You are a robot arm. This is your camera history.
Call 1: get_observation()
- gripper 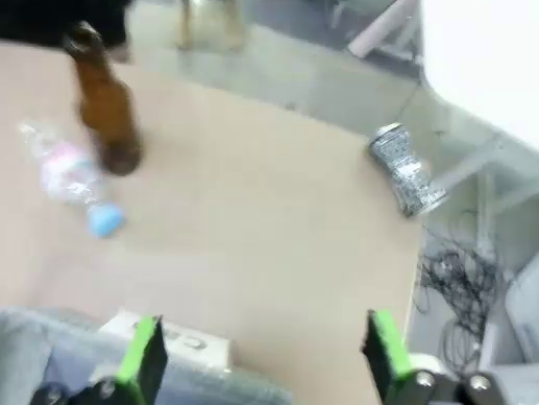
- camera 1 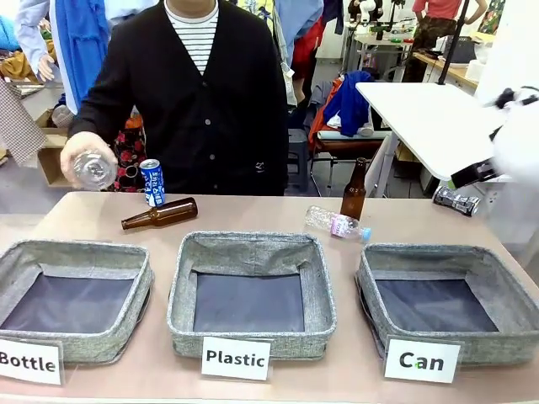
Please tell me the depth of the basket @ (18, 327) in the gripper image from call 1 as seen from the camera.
287 mm.
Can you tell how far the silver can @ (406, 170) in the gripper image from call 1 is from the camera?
415 mm.
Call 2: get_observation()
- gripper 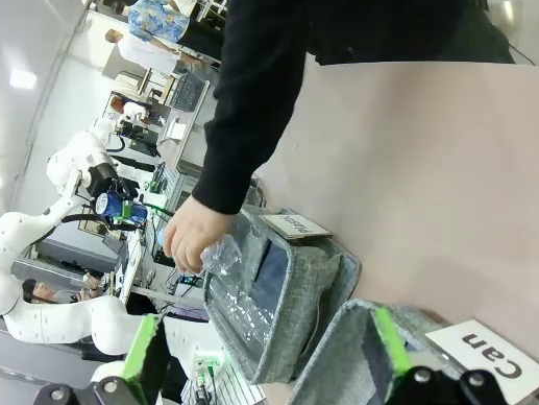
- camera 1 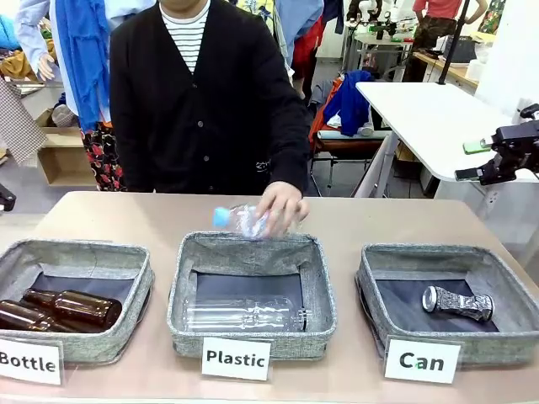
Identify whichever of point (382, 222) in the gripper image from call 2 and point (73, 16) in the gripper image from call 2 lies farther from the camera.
Point (73, 16) in the gripper image from call 2.
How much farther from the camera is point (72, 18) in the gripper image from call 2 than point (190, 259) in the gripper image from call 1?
4181 mm.
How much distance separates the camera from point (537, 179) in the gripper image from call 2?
307 mm.
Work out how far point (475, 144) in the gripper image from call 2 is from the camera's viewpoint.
392 mm.
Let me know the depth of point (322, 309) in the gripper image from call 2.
517 mm.
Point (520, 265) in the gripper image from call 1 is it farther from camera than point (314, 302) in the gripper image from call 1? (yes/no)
Yes.
